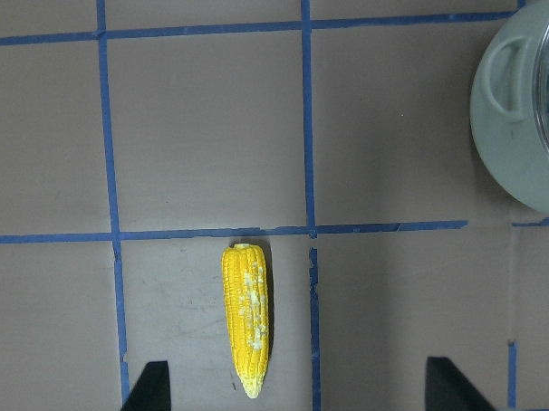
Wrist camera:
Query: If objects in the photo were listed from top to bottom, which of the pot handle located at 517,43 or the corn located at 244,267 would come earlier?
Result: the pot handle
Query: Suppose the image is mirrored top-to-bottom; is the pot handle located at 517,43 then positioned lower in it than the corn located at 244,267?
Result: yes
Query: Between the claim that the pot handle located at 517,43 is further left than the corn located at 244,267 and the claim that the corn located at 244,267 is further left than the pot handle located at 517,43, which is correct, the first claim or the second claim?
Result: the second claim
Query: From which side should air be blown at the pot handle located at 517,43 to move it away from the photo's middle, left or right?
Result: left
